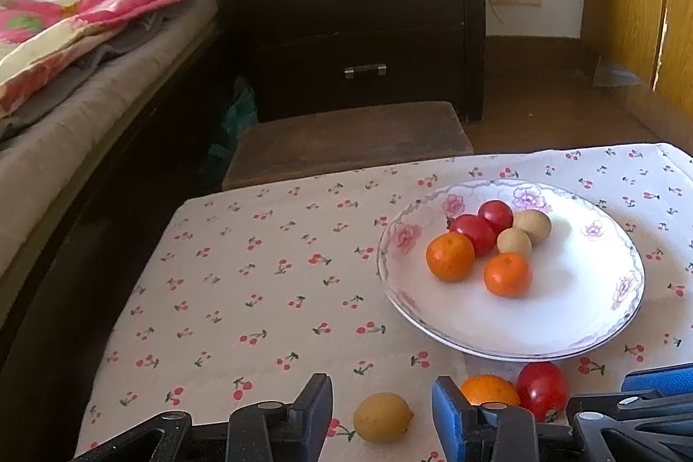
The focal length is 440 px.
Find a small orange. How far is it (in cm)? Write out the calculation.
Location: (450, 254)
Edges: (450, 232), (450, 281)
Span in the image = 281 - 232 = 49 px
Physical span ≈ 3.4 cm
Depth = focal length * physical span / span in the image = 440 * 3.4 / 49 = 30.5 cm
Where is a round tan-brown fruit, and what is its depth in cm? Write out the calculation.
Location: (381, 419)
Edges: (363, 437), (402, 398)
Span in the image = sqrt((402 - 363)^2 + (437 - 398)^2) = 55 px
Physical span ≈ 3.0 cm
Depth = focal length * physical span / span in the image = 440 * 3.0 / 55 = 24.0 cm
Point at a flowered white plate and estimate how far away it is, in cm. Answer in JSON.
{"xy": [585, 293], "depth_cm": 29.2}
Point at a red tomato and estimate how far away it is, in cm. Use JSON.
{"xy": [542, 384], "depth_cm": 22.6}
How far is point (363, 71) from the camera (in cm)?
91.0
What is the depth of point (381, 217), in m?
0.391
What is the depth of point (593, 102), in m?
1.118
